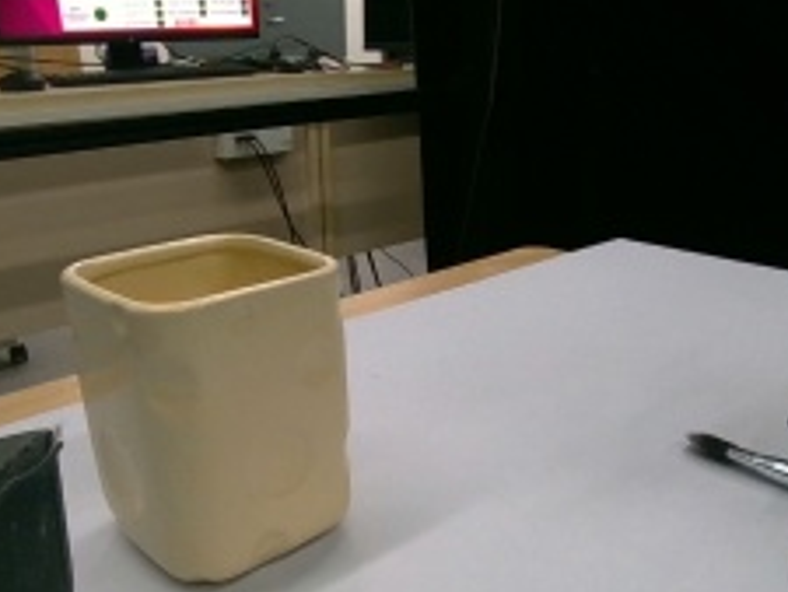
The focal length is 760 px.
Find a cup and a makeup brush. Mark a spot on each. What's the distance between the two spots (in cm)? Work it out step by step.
Cup: at (204, 313), depth ~ 23.0 cm
Makeup brush: at (775, 471), depth ~ 32.6 cm
Offset in the image plane ~ 23.4 cm
Depth offset = 32.6 - 23.0 = 9.6 cm
Straight-line distance = sqrt(offset in the image plane**2 + depth offset**2) = sqrt(23.4**2 + 9.6**2) = 25.3 cm
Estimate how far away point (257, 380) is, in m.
0.251
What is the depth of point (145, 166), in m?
1.467
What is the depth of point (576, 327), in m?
0.517
